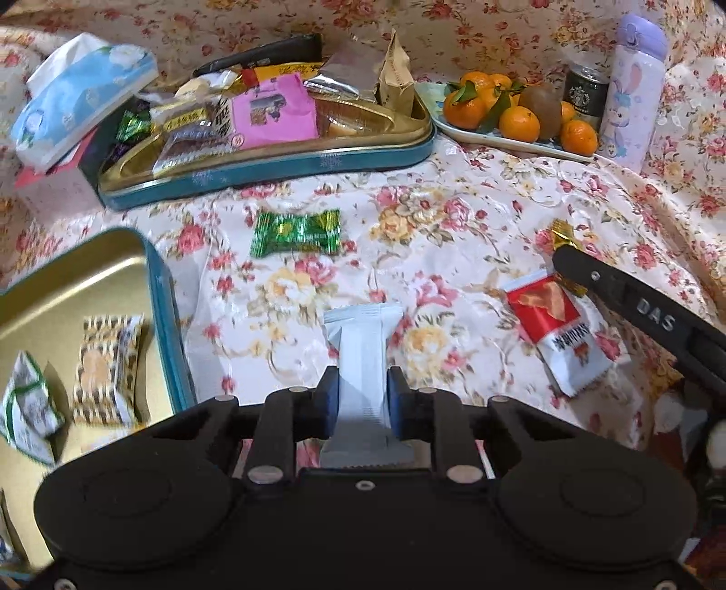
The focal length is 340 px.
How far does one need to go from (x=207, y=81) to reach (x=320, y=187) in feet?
0.596

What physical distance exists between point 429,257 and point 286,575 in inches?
7.69

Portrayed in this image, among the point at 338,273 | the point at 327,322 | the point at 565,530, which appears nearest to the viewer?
the point at 565,530

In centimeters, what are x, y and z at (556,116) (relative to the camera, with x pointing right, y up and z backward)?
(19.4, 18.3, -27.1)

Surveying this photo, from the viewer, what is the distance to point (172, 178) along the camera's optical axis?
21.5 cm

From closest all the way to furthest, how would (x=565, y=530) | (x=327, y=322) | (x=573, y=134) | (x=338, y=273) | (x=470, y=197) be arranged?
(x=565, y=530) → (x=327, y=322) → (x=338, y=273) → (x=470, y=197) → (x=573, y=134)

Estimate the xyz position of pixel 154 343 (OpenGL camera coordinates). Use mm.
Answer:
(-128, -29, -174)

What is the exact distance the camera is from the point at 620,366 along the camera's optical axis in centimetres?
17.3

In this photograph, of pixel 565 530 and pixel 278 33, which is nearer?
pixel 565 530

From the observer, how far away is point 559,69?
298 millimetres

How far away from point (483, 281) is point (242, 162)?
189 mm

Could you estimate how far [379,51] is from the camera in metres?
0.303

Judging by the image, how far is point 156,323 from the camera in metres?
0.144

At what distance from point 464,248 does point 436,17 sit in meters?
0.269

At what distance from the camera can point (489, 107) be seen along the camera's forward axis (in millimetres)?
266

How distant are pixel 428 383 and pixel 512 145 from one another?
231 millimetres

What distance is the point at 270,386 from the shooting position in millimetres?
166

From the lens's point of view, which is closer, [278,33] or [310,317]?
[310,317]

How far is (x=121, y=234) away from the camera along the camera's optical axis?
180mm

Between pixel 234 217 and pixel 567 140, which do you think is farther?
pixel 567 140

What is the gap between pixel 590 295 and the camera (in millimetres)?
199

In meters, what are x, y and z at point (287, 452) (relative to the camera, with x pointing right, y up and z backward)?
(-0.017, -0.034, -0.067)

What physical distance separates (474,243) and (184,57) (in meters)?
0.389
